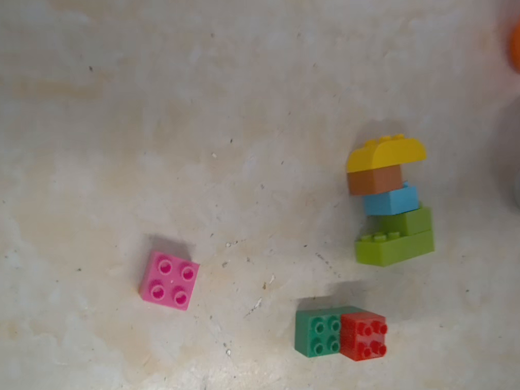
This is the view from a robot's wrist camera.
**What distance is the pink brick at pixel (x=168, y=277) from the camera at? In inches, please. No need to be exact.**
9 in

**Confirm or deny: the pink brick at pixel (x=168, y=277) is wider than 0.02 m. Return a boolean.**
True

